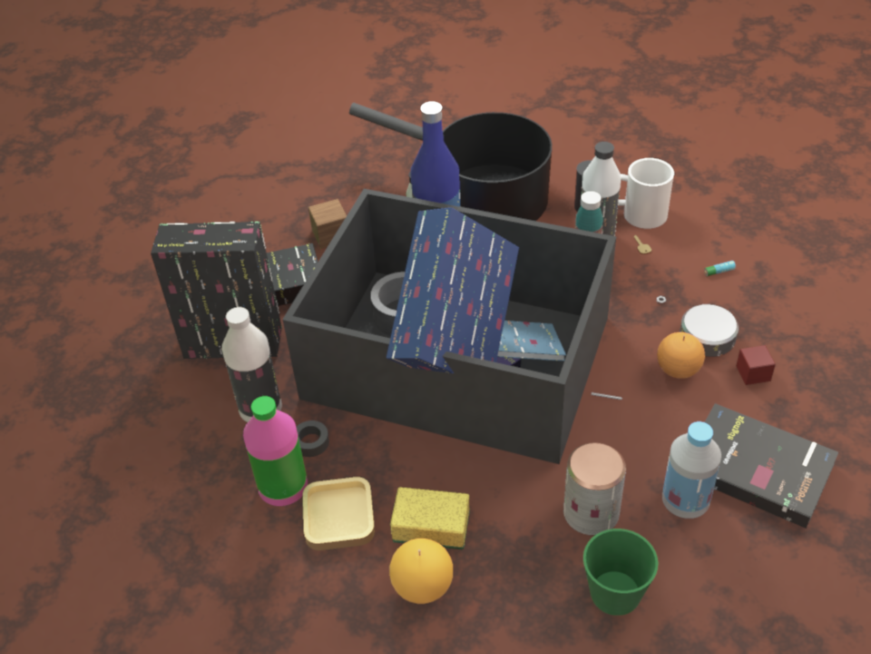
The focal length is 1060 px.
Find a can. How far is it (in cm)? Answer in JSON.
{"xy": [593, 488], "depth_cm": 132.5}
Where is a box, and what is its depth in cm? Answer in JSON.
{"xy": [452, 292], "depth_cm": 142.2}
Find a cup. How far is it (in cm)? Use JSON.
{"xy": [619, 569], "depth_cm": 135.5}
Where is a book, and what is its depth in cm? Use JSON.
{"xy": [768, 465], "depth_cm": 143.6}
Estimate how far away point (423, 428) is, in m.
1.533
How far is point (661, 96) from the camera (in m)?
2.096
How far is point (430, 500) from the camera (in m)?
1.403
